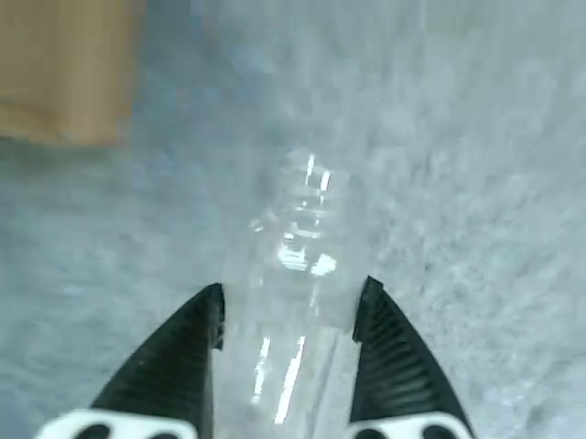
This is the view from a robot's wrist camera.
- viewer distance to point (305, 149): 0.182 metres
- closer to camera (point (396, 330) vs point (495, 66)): point (396, 330)
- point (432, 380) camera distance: 0.088 metres
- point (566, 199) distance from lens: 0.195 metres
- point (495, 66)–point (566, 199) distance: 0.072 metres
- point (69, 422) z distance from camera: 0.072 metres
